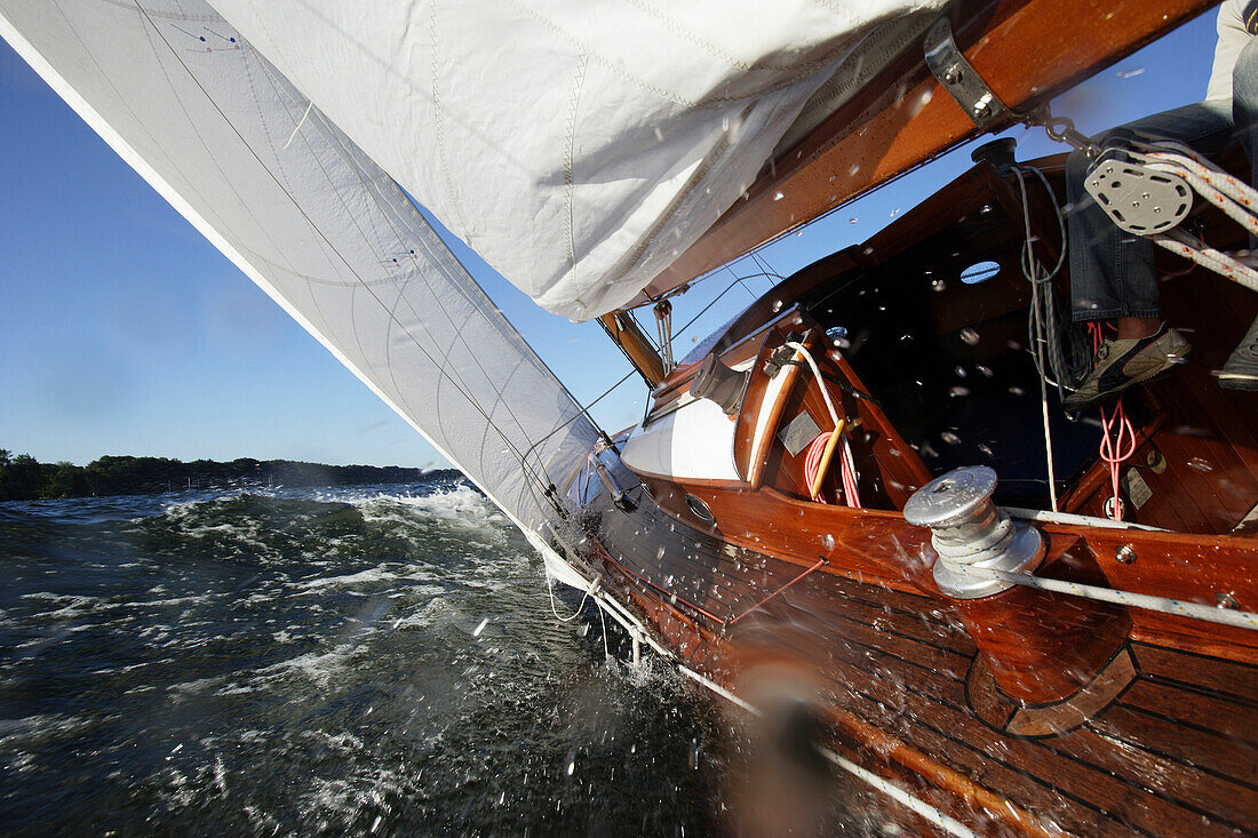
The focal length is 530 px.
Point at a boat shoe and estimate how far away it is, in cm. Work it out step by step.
Location: (1129, 365)
Endpoints: (1061, 402), (1183, 336)
Apparent size = sqrt((1183 - 1061)**2 + (402 - 336)**2) = 139 px
Real size ~ 25.0 cm
Distance = focal length * real size / apparent size = 530 * 25.0 / 139 = 95.3 cm
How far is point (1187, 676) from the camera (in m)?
0.82
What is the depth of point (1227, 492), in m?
1.13
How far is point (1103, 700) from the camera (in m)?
0.86
